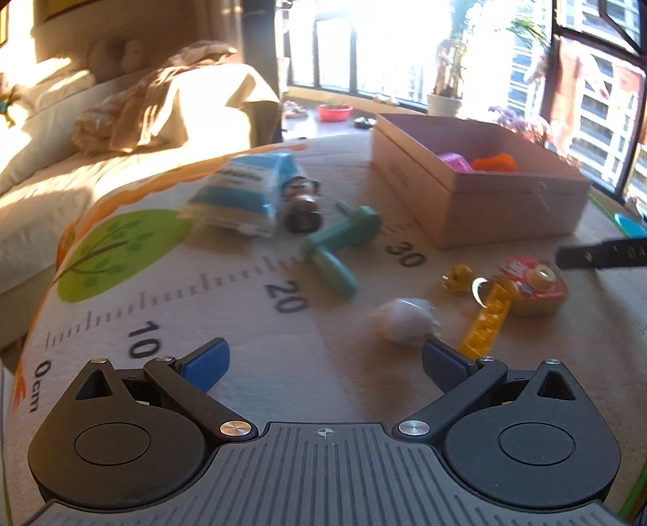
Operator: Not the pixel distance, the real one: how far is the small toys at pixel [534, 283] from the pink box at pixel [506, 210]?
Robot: Measured point to point, the small toys at pixel [534, 283] and the pink box at pixel [506, 210] are 7.8 cm apart.
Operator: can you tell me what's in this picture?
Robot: a gripper is reaching over a pale printed mat with small toys, a packet and an open box on it, in a sunny room with a bed and big windows.
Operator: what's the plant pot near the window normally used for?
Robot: it's used for holding a growing plant and its soil.
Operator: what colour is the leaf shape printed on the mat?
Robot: it's green.
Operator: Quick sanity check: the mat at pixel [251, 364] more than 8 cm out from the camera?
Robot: yes
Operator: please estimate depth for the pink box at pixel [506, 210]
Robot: The estimated depth of the pink box at pixel [506, 210] from the camera is 22.2 cm.
